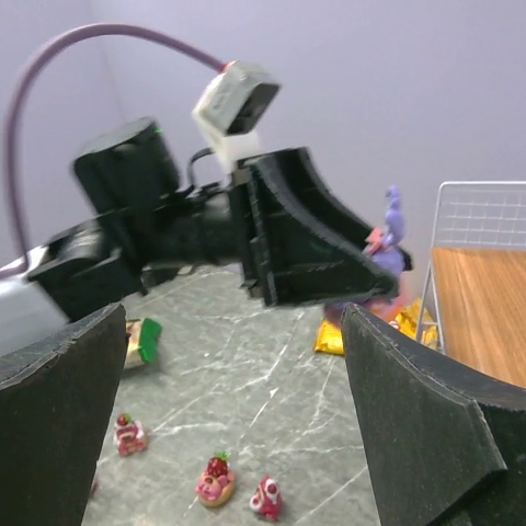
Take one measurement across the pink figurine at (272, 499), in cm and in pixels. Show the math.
Real size ≈ 4.2 cm
Edge pixels: (256, 491), (282, 504)
Size in pixels = √((282 − 256)² + (504 − 491)²) = 29 px
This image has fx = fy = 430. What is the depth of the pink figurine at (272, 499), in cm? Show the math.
Distance from the camera = focal length × real size ÷ size in pixels = 430 × 4.2 ÷ 29 = 62.3 cm
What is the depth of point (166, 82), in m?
0.938
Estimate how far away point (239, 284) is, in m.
1.106
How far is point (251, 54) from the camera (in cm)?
78.9
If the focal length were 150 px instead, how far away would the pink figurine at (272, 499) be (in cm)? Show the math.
Distance from the camera = focal length × real size ÷ size in pixels = 150 × 4.2 ÷ 29 = 21.7 cm
